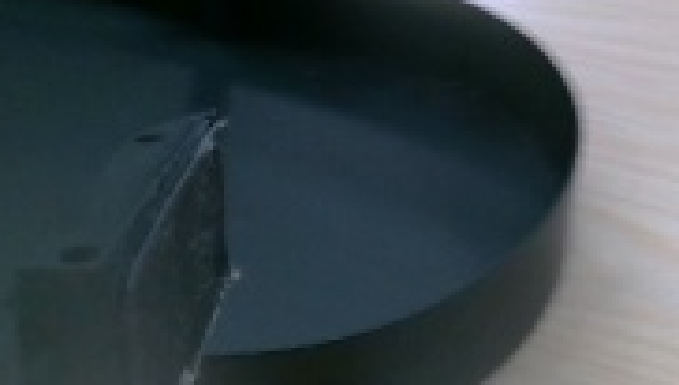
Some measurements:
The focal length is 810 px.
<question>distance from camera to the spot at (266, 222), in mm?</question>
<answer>207 mm</answer>
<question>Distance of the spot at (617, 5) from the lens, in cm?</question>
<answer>30.3 cm</answer>
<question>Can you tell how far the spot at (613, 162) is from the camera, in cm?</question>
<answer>22.5 cm</answer>
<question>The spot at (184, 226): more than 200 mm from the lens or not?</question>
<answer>no</answer>
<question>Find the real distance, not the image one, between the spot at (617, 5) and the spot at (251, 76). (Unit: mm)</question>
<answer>146 mm</answer>
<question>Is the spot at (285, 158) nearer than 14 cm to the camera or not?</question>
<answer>no</answer>
